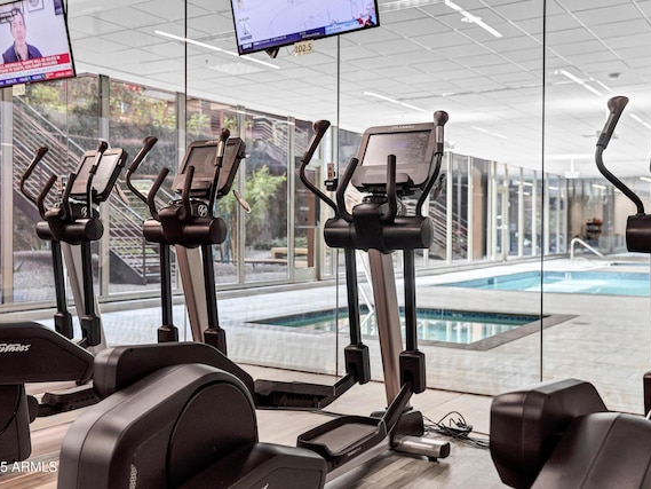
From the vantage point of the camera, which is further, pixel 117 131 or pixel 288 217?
pixel 117 131

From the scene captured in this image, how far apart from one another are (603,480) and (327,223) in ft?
7.74

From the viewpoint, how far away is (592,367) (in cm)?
472

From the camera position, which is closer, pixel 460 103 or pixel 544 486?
pixel 544 486

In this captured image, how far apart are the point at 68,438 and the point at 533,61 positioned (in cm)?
388

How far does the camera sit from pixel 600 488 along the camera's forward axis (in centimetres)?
118

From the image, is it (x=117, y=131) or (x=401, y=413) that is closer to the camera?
(x=401, y=413)

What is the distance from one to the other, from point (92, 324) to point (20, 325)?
5.17 ft

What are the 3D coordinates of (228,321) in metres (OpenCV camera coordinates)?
(-0.84, 0.67, 6.10)

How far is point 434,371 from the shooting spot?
4.92 metres

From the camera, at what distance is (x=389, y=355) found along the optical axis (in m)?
3.41

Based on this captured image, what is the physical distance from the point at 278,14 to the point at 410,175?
162cm

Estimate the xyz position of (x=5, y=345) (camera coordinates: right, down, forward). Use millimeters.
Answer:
(-1301, 409, 2874)

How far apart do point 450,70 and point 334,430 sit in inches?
115

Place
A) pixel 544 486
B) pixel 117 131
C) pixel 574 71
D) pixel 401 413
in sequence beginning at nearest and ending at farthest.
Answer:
pixel 544 486 < pixel 401 413 < pixel 574 71 < pixel 117 131

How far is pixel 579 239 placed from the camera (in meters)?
4.78

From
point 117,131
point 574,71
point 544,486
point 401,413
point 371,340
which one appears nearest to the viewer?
point 544,486

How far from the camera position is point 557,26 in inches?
172

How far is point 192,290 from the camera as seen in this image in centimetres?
395

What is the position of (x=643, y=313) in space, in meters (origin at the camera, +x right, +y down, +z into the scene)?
(2.32, 0.50, 5.04)

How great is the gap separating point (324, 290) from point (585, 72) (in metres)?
2.46

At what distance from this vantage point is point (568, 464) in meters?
1.23

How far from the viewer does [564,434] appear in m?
1.31
